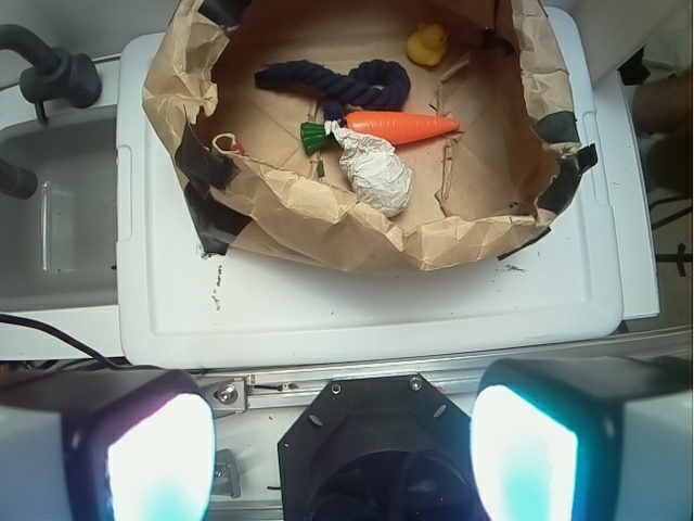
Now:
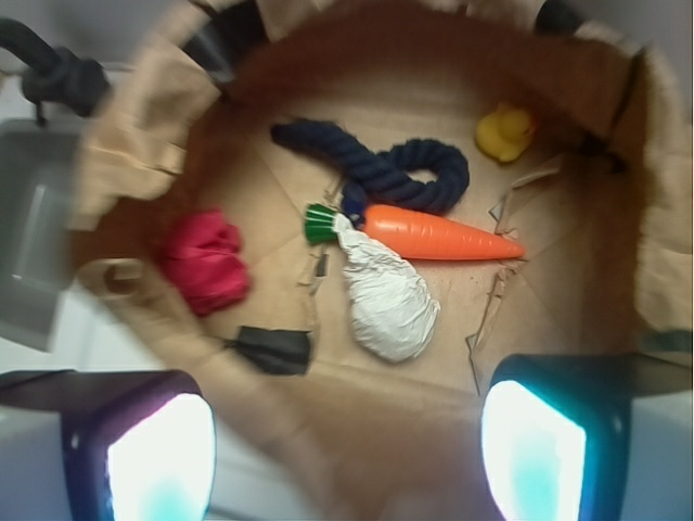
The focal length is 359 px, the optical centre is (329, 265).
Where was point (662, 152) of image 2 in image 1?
[522, 16]
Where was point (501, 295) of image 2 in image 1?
[451, 157]
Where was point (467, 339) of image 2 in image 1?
[436, 194]
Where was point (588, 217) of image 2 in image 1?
[498, 92]
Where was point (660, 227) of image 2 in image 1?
[529, 61]
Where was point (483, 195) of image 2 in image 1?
[422, 94]
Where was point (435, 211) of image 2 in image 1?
[392, 107]
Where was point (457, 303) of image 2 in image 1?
[422, 172]
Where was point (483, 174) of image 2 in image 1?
[418, 78]
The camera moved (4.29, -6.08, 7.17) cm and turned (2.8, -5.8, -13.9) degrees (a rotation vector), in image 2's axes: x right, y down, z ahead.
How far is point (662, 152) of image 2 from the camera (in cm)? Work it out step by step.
Same point in image 1: (522, 16)
Lens distortion: too large to triangulate
Estimated depth ≈ 11.4 cm
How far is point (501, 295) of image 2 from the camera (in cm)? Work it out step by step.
Same point in image 1: (451, 157)
Lens distortion: small
Corrected for the turn = (451, 157) rotated by (-2.8, 5.8, 13.9) degrees = (513, 209)
Disparity in y = 209 - 295 = -86 px
Pixels from centre = 209 - 265 = -56 px
Depth = (focal length · move down - pixels from centre · move ahead) / disparity = (359 · (-6.08) - (-56) · 7.17) / (-86) = (-2182.72 - (-401.52)) / (-86) = -1781.2 / (-86) = 20.7 cm
